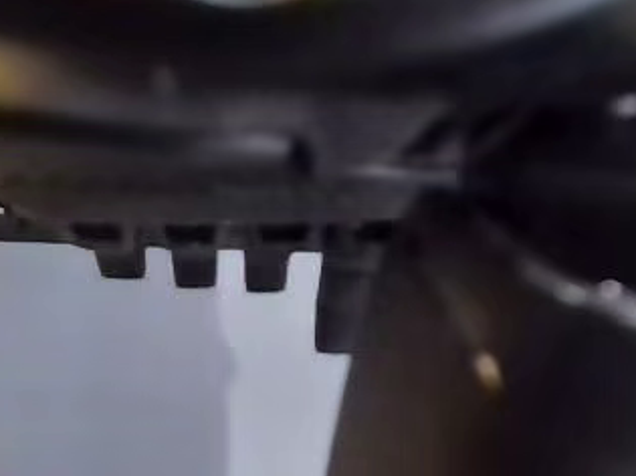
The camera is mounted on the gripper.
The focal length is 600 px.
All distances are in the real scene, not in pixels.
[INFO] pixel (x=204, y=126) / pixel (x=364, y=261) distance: 5.2 centimeters
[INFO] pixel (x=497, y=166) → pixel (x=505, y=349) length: 1.6 centimeters
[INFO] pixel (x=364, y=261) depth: 9.7 centimeters
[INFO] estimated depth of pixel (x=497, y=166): 5.5 centimeters
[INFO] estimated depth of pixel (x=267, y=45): 4.7 centimeters
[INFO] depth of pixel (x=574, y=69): 5.0 centimeters
